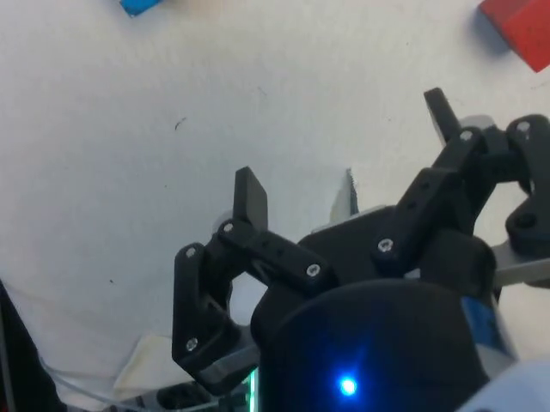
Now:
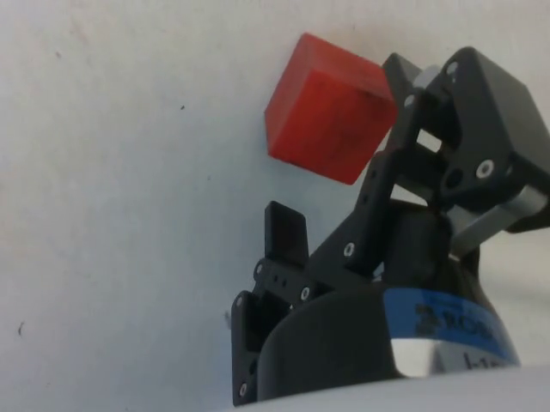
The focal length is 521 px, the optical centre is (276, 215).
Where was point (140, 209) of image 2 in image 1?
[342, 49]
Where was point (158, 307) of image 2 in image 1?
[298, 146]
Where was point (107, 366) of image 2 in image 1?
[224, 186]
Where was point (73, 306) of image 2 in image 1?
[235, 119]
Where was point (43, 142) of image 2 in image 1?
out of view
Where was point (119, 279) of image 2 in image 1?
[286, 107]
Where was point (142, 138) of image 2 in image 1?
out of view
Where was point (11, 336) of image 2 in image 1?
[166, 128]
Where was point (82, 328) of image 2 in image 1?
[228, 142]
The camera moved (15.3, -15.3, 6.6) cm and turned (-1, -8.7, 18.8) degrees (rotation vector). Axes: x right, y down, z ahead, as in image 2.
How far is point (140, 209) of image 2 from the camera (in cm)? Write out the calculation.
Match in image 1: (342, 49)
Lens distortion: small
Corrected for the turn = (342, 49) rotated by (1, 8.7, -18.8) degrees = (363, 9)
Disparity in x = 363 - 140 = 223 px
Pixels from centre = 363 - 276 = 87 px
Depth = (focal length * move right - pixels from centre * move ahead) / disparity = (521 * 15.3 - 87 * 6.6) / 223 = (7971.3 - 574.2) / 223 = 7397.1 / 223 = 33.2 cm
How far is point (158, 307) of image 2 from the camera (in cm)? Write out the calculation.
Match in image 1: (298, 146)
Lens distortion: small
Corrected for the turn = (298, 146) rotated by (1, 8.7, -18.8) degrees = (352, 119)
Disparity in x = 352 - 158 = 194 px
Pixels from centre = 352 - 276 = 76 px
Depth = (focal length * move right - pixels from centre * move ahead) / disparity = (521 * 15.3 - 76 * 6.6) / 194 = (7971.3 - 501.6) / 194 = 7469.7 / 194 = 38.5 cm
